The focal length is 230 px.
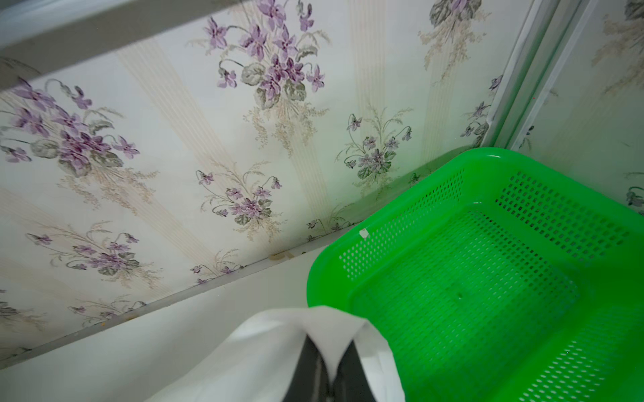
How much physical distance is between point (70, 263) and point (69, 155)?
7.39 inches

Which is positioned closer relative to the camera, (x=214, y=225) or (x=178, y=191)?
(x=178, y=191)

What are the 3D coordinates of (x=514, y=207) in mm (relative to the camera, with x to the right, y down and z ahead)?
(310, 11, 363)

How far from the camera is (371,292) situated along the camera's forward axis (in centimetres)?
36.2

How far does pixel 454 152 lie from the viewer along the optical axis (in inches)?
16.47

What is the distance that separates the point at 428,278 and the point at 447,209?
12.4cm

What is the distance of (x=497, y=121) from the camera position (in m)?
0.379

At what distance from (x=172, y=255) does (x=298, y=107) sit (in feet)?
1.037

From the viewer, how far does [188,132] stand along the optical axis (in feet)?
0.895

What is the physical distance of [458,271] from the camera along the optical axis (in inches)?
14.06

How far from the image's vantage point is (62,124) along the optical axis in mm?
230

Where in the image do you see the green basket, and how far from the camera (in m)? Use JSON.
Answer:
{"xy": [400, 230], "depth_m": 0.371}

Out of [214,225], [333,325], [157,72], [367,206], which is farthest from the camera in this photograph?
[367,206]

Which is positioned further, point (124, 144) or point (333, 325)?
point (124, 144)

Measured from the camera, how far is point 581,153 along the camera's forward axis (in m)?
0.300

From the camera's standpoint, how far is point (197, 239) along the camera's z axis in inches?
15.01

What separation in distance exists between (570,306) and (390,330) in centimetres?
23.7

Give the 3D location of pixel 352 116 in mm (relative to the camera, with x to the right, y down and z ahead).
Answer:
(44, -111, 323)
